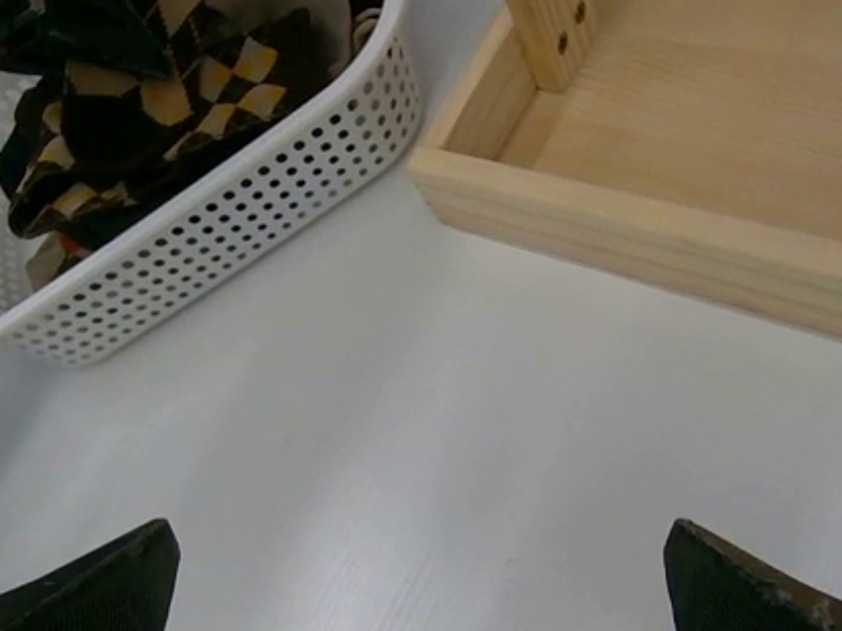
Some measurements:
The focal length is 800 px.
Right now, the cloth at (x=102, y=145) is 38 cm from the gripper tips.
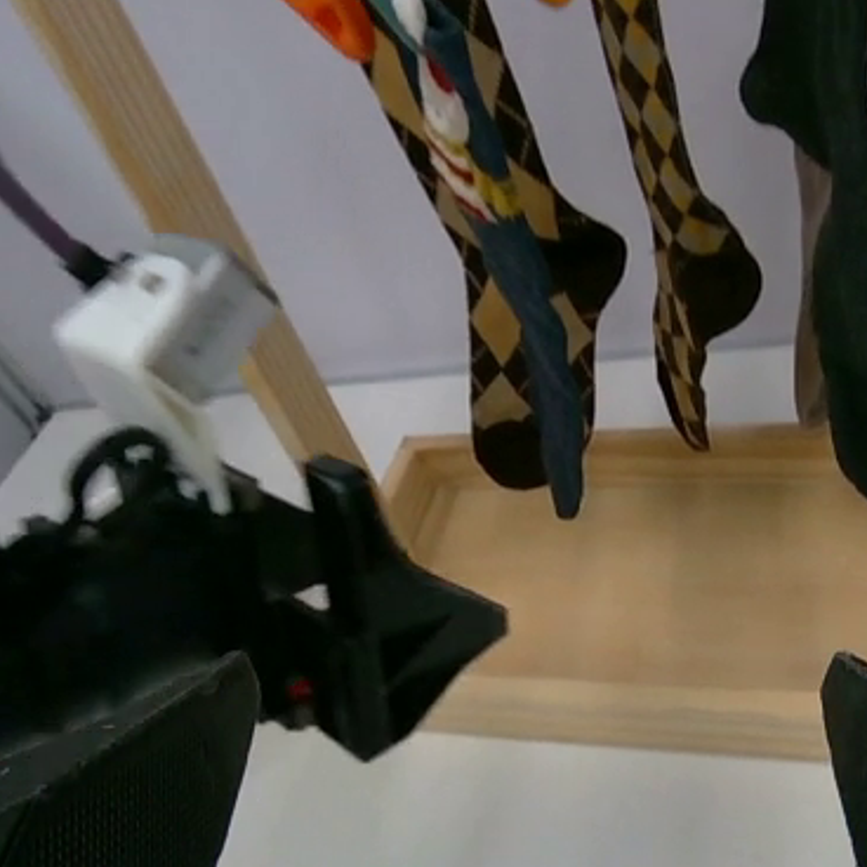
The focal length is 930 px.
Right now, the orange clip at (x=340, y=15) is 28 cm from the gripper tips.
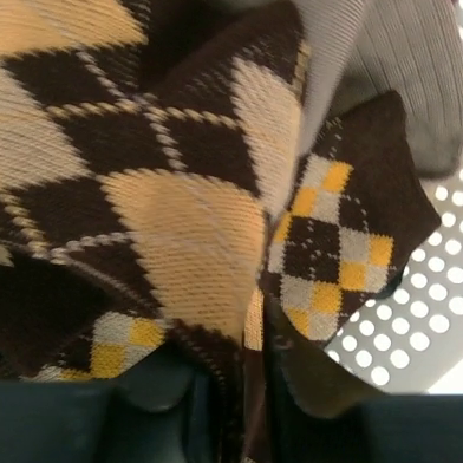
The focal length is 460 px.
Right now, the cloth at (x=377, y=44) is 9 cm from the gripper tips.
